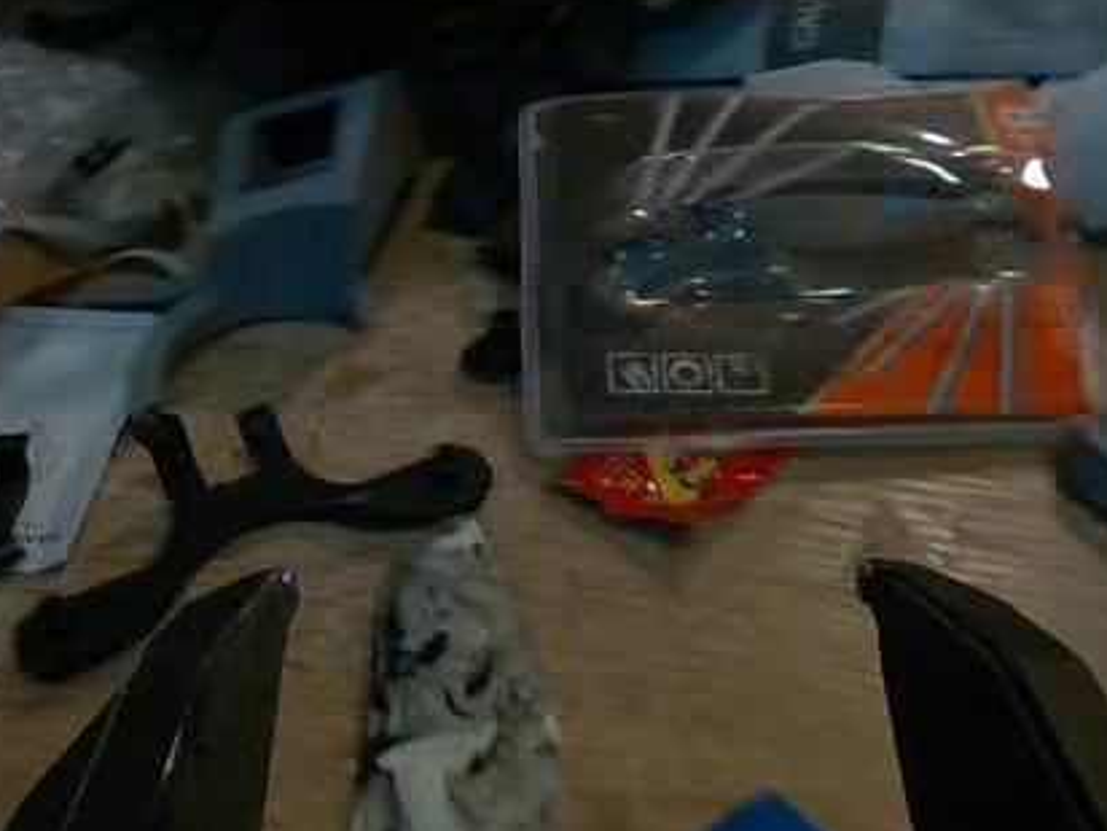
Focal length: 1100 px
If the arm adds an item to the right end of the row formed by the orange card @ x=804, y=267 and the black forked plastic bracket, which one does it go next to, the orange card @ x=804, y=267 or the black forked plastic bracket? Return JSON. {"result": "the orange card"}
Panning which way, left or right, would be a mistake if you want the black forked plastic bracket centred in the shot? Return JSON. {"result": "right"}
Cropping in from just one edge, from which edge, bottom or top, would the black forked plastic bracket survive longer than the orange card @ x=804, y=267? Return JSON. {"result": "top"}
